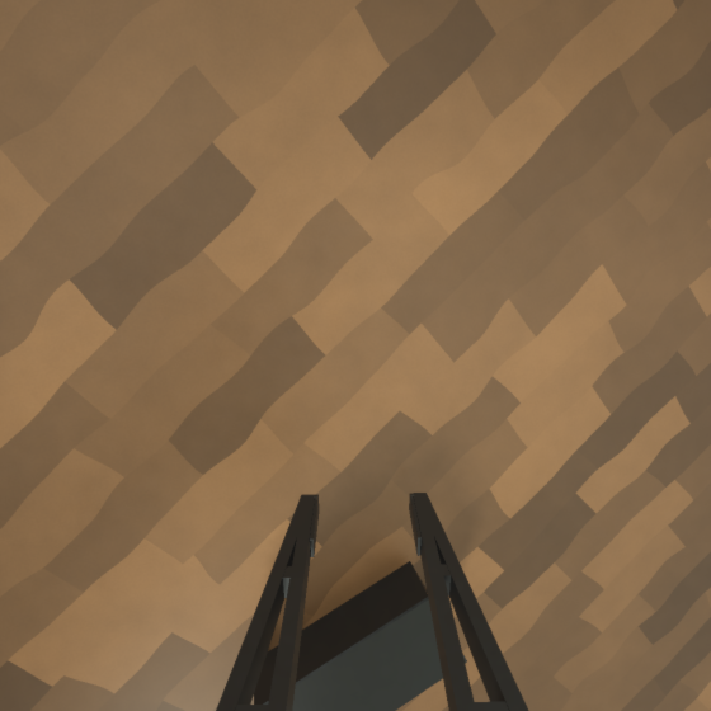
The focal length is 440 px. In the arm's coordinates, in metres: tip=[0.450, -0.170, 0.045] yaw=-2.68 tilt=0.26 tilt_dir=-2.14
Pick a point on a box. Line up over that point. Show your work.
Box: pixel (366, 650)
Spot straight below the gripper: (317, 401)
Offset right in the image ≈ 0.017 m
Offset up in the image ≈ -0.119 m
Image right, in the arm's axes = (cos(yaw), sin(yaw)) = (cos(-2.68), sin(-2.68)) = (-0.895, -0.445)
Image up, in the arm's axes = (-sin(yaw), cos(yaw)) = (0.445, -0.895)
Move = offset right * image right + offset up * image up = 0.017 * (-0.895, -0.445) + (-0.119) * (0.445, -0.895) = (-0.068, 0.099) m
Target = tip + move = (0.450, -0.170) + (-0.068, 0.099) = (0.382, -0.071) m
Length of the move = sqrt((-0.068)^2 + 0.099^2) = 0.120 m
Lined up before the move (within 0.02 m)? 0.120 >= 0.02, so no
